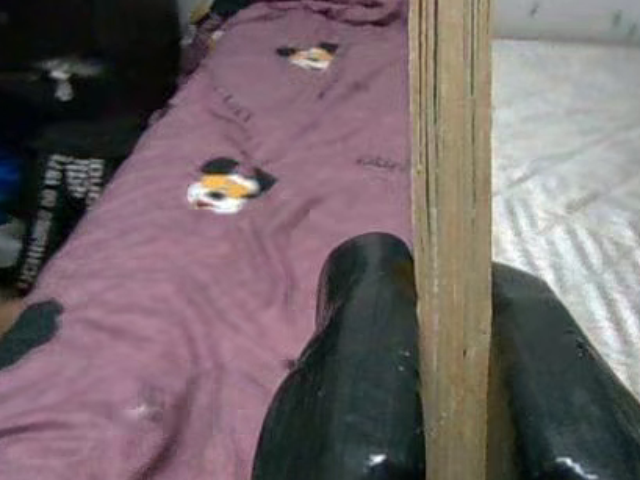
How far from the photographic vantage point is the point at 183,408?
48.2 cm

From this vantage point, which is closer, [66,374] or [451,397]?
[451,397]

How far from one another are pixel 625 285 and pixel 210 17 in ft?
3.41

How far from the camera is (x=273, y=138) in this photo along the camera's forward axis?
0.93 meters

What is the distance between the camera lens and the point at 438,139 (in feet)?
0.22

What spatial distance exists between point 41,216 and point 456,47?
1.22 m

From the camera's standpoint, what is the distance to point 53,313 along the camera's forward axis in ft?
2.12

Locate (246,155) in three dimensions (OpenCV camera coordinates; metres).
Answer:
(-0.102, -0.118, 0.902)

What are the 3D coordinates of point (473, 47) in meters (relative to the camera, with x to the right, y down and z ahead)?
(0.016, -0.021, 0.066)

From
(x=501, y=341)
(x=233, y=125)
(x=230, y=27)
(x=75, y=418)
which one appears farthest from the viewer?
(x=230, y=27)

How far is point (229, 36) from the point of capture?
1.29 m

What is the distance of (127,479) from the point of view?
41.9 centimetres

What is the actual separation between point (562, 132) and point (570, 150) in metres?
0.07

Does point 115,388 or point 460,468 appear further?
point 115,388

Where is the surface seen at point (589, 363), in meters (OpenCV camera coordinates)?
(0.027, 0.012, 0.061)

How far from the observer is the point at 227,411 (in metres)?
0.48

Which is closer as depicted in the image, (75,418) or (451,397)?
(451,397)

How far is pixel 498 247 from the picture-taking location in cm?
73.9

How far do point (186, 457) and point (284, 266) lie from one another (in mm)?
275

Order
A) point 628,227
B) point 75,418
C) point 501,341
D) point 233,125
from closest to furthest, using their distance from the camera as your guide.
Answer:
point 501,341, point 75,418, point 628,227, point 233,125

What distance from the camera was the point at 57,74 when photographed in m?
1.19

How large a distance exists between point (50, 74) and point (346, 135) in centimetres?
59.3

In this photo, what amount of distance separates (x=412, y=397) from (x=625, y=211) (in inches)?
33.04
